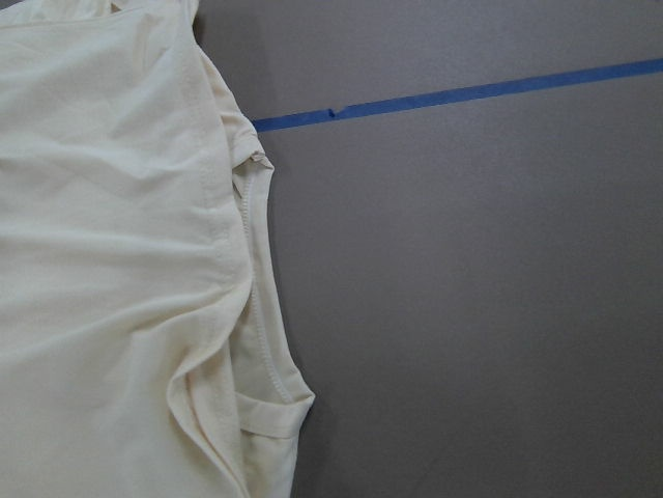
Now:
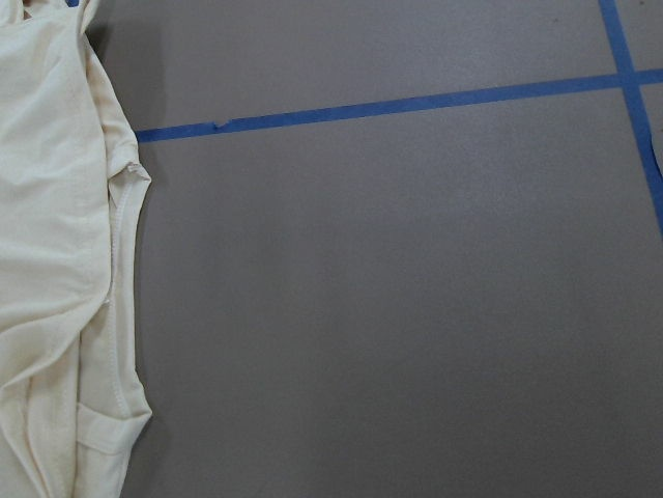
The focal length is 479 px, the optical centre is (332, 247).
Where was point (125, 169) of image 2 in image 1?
[249, 159]
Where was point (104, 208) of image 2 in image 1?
[231, 198]
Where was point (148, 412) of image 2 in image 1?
[312, 395]
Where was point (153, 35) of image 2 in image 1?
[251, 25]
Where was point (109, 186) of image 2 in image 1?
[233, 176]
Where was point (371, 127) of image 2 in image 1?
[492, 108]
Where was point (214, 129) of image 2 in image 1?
[331, 116]
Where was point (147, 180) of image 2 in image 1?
[270, 169]
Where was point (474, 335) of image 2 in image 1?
[625, 302]
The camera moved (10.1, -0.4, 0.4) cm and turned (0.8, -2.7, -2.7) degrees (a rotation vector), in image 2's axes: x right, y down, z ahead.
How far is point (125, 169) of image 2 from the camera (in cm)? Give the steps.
In image 1: (249, 159)
Lens distortion: small
Without the rotation = (249, 159) rotated by (-0.8, 2.7, 2.7) degrees = (276, 163)
Shift in x = 276 - 125 = 151 px
Pixels from centre = 276 - 332 = -56 px
Depth = (focal length × move right - pixels from centre × move ahead) / shift = (479 × 10.1 - (-56) × 0.4) / 151 = (4837.9 - (-22.4)) / 151 = 4860.3 / 151 = 32.2 cm
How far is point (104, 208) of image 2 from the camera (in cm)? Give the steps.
In image 1: (231, 198)
Lens distortion: small
Without the rotation = (231, 198) rotated by (-0.8, 2.7, 2.7) degrees = (257, 201)
Shift in x = 257 - 104 = 153 px
Pixels from centre = 257 - 332 = -75 px
Depth = (focal length × move right - pixels from centre × move ahead) / shift = (479 × 10.1 - (-75) × 0.4) / 153 = (4837.9 - (-30)) / 153 = 4867.9 / 153 = 31.8 cm
